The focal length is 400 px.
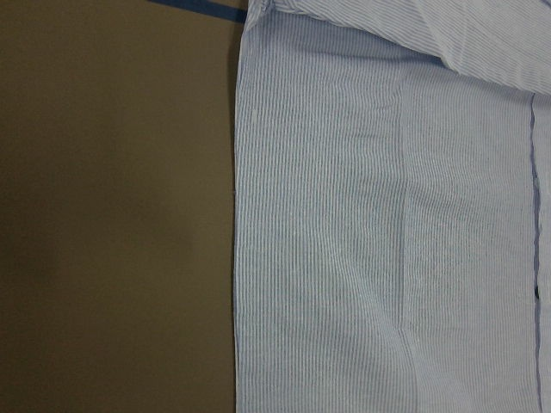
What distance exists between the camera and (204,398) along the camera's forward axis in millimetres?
256

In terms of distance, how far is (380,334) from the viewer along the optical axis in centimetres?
28.8

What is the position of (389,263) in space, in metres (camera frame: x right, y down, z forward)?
(0.085, 0.041, 0.299)

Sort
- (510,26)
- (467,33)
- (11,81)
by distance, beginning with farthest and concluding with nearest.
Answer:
(510,26), (467,33), (11,81)

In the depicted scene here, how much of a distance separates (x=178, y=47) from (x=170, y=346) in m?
0.193

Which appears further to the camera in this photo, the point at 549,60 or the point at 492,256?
the point at 549,60

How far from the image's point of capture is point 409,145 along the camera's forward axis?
311 mm

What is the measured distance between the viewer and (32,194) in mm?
234

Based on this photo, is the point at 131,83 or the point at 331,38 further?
the point at 331,38

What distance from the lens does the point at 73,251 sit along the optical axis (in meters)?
0.238

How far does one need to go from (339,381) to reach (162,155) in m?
0.195

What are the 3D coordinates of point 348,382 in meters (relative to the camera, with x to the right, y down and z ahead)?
(0.051, 0.121, 0.280)

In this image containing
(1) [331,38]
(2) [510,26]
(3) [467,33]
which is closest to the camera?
(1) [331,38]

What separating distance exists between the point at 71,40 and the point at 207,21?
0.284 feet

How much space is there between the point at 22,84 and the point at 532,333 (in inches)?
16.51

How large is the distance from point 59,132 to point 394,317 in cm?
25.8

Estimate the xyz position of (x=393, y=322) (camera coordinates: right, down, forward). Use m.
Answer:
(0.086, 0.083, 0.295)

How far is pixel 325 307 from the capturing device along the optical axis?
28.0 centimetres

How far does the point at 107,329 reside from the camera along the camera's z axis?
24.1cm

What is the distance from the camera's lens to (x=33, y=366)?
0.228 meters

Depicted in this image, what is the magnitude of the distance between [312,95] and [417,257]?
14.6 centimetres

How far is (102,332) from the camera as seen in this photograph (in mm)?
240

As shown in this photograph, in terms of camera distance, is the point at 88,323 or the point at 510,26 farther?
the point at 510,26
